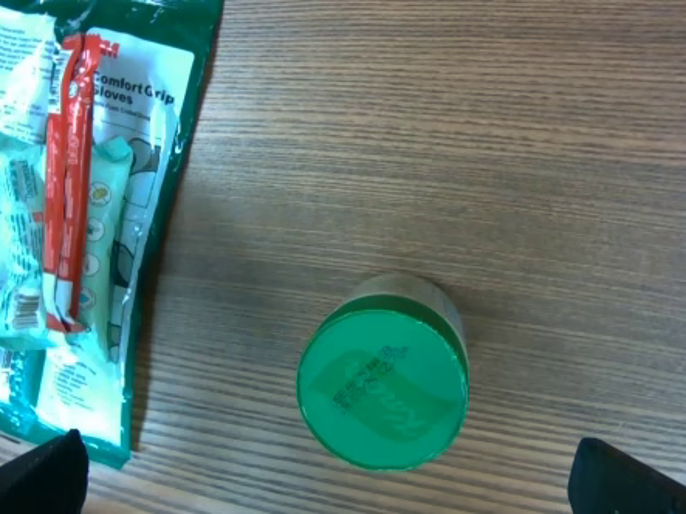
Which has less clearance from the photo's top edge, the barcode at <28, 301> or the green packet at <34, 389>?
[1] the green packet [2] the barcode

2

Suppose a robot drags the barcode a little to the left. Relative to the image, is that toward the centre or away from the centre?
[1] away from the centre [2] toward the centre

1

Suppose the green packet at <34, 389> were carried across to the other side of the gripper. Would the gripper then be to the right of it, as the camera sees it?
[1] yes [2] no

2

Measuring x from the photo's centre, increasing to the right, is the green packet at <34, 389>'s horizontal error positive or negative?
[1] negative [2] positive

1

